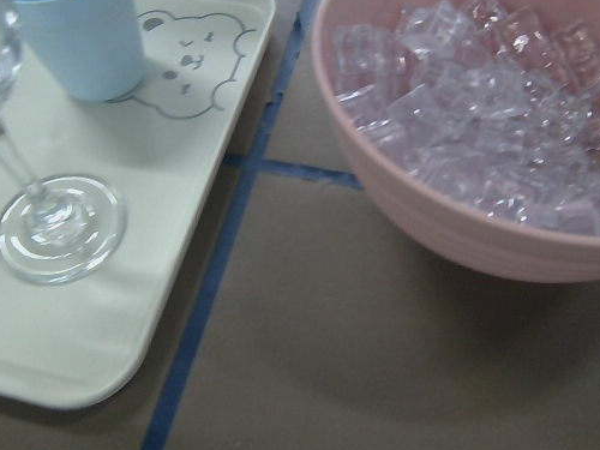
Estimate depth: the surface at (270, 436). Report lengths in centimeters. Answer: ~24.5 centimeters
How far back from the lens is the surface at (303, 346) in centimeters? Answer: ~26.6 centimeters
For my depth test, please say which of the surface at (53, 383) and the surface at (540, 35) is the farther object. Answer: The surface at (540, 35)
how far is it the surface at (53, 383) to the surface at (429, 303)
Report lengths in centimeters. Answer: ~18.1 centimeters
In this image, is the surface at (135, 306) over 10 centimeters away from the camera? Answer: Yes
